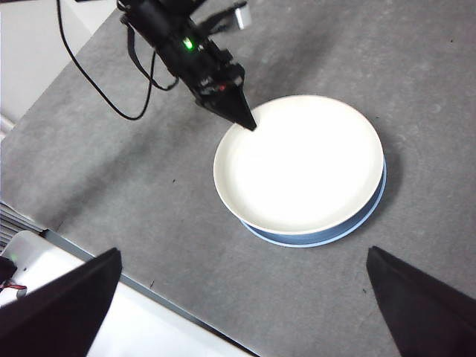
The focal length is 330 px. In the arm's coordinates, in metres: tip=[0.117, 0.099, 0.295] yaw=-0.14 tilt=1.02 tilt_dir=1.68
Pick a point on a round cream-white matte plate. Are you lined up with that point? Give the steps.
Round cream-white matte plate: at (298, 175)
Spot straight below the gripper: (345, 355)
Error right in the picture ≈ -0.019 m
Error up in the picture ≈ 0.202 m
Picture right, in the arm's axes = (cos(yaw), sin(yaw)) = (cos(-0.14), sin(-0.14)) = (0.990, -0.140)
Picture up, in the arm's axes = (-sin(yaw), cos(yaw)) = (0.140, 0.990)
Move = error right × picture right + error up × picture up = -0.019 × (0.990, -0.140) + 0.202 × (0.140, 0.990) = (0.009, 0.203) m
Target = tip + move = (0.117, 0.099) + (0.009, 0.203) = (0.126, 0.302) m
Distance to move = √(0.009² + 0.203²) = 0.203 m
Lined up (within 0.02 m)? 0.203 ≥ 0.02, so no
